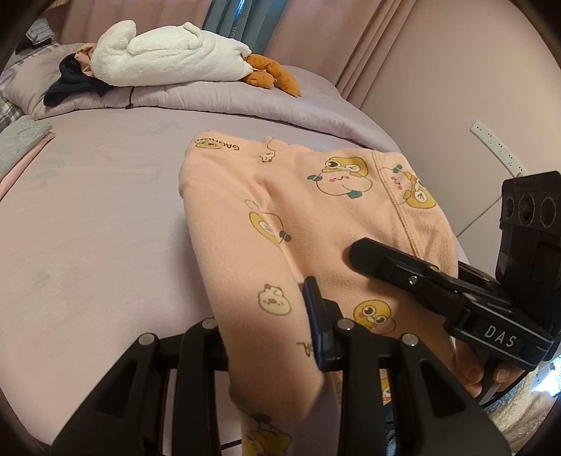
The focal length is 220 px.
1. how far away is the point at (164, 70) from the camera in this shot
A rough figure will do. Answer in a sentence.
The range from the camera to the point at (164, 70) is 0.37 m.
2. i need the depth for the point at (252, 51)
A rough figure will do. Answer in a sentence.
The z-distance from the camera to the point at (252, 51) is 0.92 m.
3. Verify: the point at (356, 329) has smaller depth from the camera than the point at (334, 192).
yes
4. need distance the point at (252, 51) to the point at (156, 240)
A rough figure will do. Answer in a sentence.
The distance of the point at (252, 51) from the point at (156, 240) is about 1.25 m.
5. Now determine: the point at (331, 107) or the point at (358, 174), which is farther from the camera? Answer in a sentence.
Seen from the camera, of the point at (331, 107) and the point at (358, 174) the further one is the point at (331, 107).
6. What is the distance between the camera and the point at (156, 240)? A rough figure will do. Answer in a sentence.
From the look of it, the point at (156, 240) is 0.24 m from the camera.
